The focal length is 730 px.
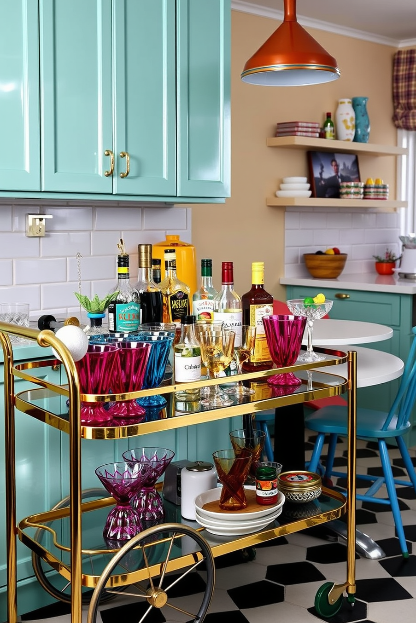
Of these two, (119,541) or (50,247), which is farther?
(50,247)

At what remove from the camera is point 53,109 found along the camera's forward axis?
2.49 metres

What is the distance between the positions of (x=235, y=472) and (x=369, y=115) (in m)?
3.53

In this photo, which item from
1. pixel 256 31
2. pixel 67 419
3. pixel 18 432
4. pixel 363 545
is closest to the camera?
pixel 67 419

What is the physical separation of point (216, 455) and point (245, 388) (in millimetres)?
211

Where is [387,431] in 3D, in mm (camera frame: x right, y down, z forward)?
(700, 471, 2846)

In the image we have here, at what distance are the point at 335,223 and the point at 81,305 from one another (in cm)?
268

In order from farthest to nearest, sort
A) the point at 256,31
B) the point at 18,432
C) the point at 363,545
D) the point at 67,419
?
the point at 256,31 > the point at 363,545 > the point at 18,432 > the point at 67,419

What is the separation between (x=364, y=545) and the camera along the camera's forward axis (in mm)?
2791

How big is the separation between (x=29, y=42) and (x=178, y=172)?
2.51 ft

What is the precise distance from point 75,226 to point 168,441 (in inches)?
38.3

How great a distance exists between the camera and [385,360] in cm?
285

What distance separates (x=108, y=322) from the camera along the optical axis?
2.54m

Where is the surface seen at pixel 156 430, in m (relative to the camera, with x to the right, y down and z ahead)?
(-0.12, 0.28, 1.71)

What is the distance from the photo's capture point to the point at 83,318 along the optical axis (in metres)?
2.86

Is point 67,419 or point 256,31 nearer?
point 67,419

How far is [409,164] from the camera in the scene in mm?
5271

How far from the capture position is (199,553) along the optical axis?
1.91 metres

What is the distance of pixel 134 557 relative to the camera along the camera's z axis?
1.91m

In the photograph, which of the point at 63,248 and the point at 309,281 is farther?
the point at 309,281

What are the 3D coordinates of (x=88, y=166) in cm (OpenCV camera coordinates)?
(-43, -52, 261)

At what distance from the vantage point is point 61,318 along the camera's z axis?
2.85 meters

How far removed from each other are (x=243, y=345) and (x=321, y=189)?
97.8 inches
